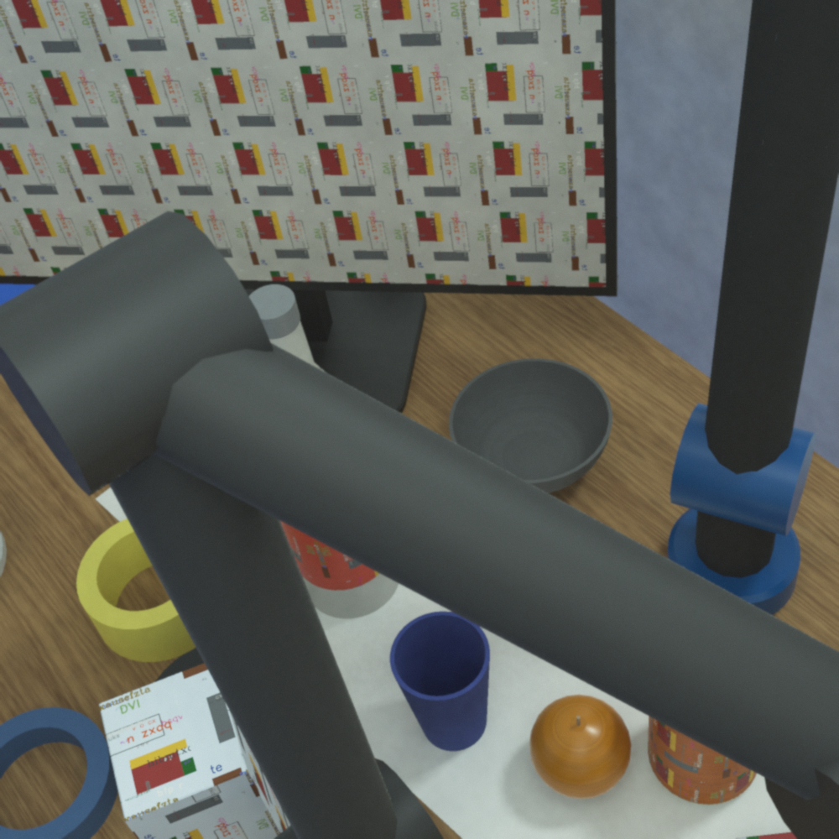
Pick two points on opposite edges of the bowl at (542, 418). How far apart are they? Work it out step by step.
Real span ≈ 12.2 cm
Edge pixels: (471, 380), (601, 451)
Span in the image = √((601 - 471)² + (451 - 380)²) = 148 px
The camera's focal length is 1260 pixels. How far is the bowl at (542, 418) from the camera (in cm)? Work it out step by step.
Distance = focal length · real span / span in the image = 1260 · 12.2 / 148 = 103.9 cm
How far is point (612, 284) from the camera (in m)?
1.02
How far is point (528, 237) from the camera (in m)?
0.99
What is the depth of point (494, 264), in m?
1.02
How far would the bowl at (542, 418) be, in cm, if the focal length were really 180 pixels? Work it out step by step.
Distance = focal length · real span / span in the image = 180 · 12.2 / 148 = 14.8 cm
